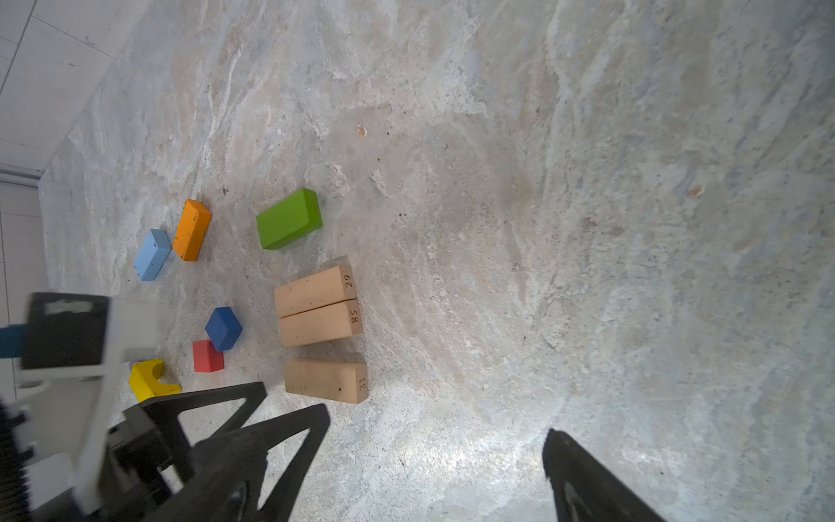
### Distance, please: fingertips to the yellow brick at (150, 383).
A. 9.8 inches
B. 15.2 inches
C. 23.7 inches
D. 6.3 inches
B

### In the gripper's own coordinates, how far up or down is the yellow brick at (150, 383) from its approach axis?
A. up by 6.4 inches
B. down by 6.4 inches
B

